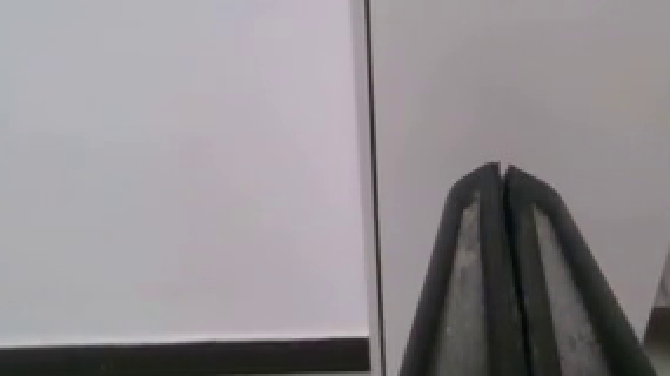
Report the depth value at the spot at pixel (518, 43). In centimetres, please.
51.1 cm
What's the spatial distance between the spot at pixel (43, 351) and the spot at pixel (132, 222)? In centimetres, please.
29.7 cm
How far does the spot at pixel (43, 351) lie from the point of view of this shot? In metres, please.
1.172 m
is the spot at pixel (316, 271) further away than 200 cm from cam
No
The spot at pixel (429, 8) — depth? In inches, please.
19.5 in
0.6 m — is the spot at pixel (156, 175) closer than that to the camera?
No
